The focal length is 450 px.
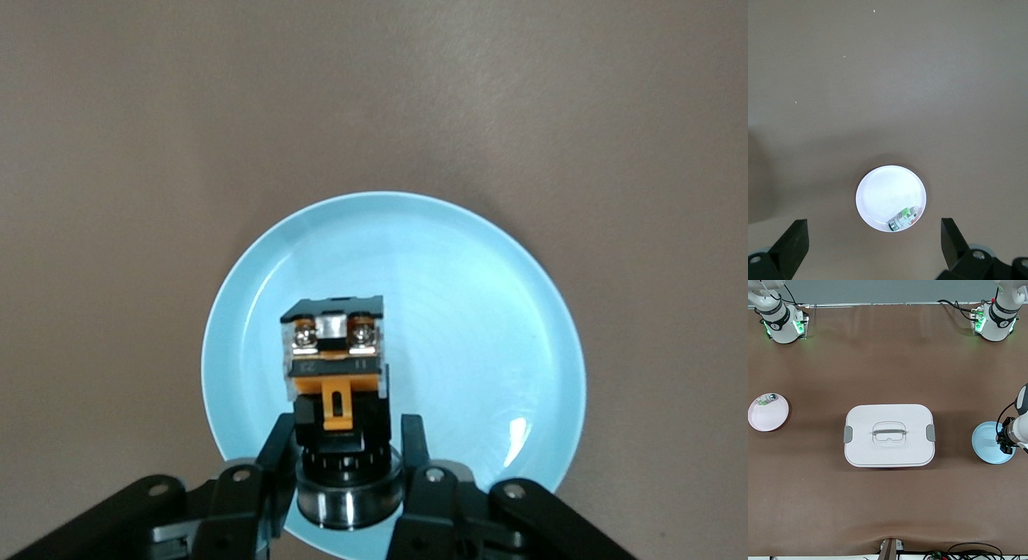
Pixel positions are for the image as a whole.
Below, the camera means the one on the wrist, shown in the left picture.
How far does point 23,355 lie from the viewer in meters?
0.272

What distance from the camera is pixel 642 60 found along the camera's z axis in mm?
199

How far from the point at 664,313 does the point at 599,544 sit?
0.501 feet

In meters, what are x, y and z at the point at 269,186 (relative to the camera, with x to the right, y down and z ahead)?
(-0.056, -0.051, 0.234)

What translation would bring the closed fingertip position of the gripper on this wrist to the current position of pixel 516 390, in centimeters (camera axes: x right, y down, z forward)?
(7.8, -1.1, 5.6)

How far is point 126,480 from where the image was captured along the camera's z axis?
0.888 feet

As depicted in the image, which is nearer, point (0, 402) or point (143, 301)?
point (143, 301)

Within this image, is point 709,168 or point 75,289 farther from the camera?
point 75,289

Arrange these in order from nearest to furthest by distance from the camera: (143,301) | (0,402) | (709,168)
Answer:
(709,168) → (143,301) → (0,402)

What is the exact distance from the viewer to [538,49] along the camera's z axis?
8.09 inches

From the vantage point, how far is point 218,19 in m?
0.228

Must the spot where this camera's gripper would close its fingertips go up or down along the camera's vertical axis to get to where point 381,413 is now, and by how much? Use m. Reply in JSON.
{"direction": "up", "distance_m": 0.026}

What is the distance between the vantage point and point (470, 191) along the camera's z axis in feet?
0.715

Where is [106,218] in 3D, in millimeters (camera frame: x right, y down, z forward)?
(-152, -37, 252)

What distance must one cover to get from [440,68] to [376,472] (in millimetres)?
180

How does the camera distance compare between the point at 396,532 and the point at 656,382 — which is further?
the point at 656,382

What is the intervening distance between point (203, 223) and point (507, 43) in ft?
0.579

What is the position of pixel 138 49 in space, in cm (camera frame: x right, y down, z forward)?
(-12.6, -12.5, 23.7)

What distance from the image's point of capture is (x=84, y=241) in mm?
256

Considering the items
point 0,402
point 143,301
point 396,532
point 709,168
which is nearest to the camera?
point 396,532

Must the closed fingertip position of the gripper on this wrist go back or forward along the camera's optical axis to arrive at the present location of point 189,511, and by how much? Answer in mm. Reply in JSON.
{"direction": "back", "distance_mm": 54}

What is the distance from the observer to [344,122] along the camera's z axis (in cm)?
22.4

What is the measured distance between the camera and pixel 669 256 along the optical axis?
8.13 inches

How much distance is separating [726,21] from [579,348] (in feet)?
0.502

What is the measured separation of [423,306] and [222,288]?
99 millimetres

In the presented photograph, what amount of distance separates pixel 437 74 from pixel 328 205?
8.2 centimetres

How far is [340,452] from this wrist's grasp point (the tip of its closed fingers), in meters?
0.042
